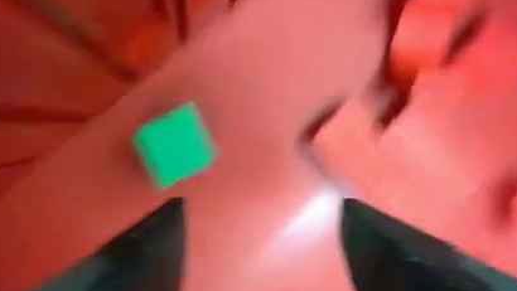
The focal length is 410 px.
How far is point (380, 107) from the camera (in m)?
0.235
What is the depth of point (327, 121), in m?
0.225
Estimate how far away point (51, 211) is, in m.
0.224
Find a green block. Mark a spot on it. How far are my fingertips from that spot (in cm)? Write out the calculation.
Where the fingertips would meet: at (264, 216), depth: about 11.0 cm
Green block: at (174, 145), depth: about 19.2 cm
Forward = object depth - fingertip depth = 19.2 - 11.0 = 8.2 cm
Right of the fingertips: about -3.5 cm
Down from the fingertips: about -1.9 cm
Total distance = sqrt(forward^2 + right^2 + down^2) = sqrt(8.2^2 + (-3.5)^2 + (-1.9)^2) = 9.1 cm
